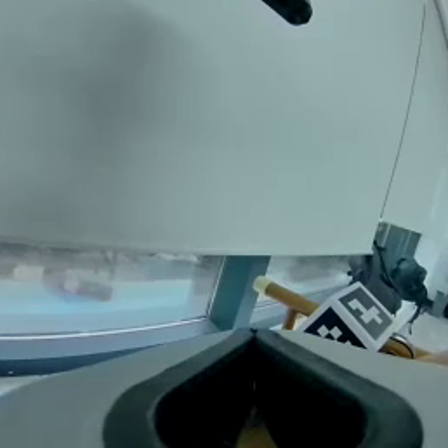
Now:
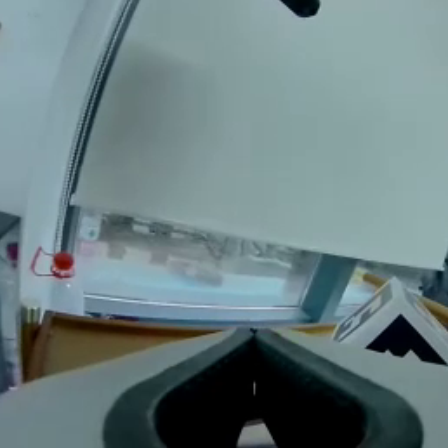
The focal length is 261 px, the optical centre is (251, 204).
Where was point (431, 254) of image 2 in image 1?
[358, 240]
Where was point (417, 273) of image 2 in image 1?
[344, 260]
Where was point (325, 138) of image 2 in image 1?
[206, 95]
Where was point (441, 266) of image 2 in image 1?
[370, 249]
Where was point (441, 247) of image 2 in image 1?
[369, 230]
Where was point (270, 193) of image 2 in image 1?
[120, 178]
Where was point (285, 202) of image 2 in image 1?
[148, 190]
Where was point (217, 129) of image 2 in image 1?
[24, 84]
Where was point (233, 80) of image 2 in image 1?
[51, 11]
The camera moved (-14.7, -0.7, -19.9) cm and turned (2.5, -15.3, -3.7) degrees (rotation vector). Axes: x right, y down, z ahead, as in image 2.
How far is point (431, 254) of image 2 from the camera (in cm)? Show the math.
In image 1: (358, 240)
Lens distortion: too large to triangulate
Depth ≈ 115.9 cm
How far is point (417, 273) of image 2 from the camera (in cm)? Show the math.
In image 1: (344, 260)
Lens distortion: too large to triangulate
Depth ≈ 144.0 cm
